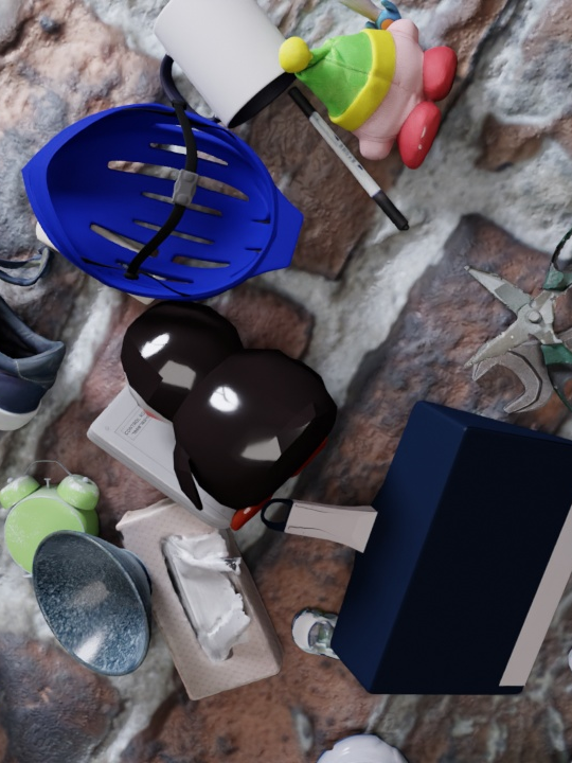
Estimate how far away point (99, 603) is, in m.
0.822
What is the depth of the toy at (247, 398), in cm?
79.7
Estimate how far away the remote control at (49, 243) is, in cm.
85.5
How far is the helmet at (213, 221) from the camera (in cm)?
73.4
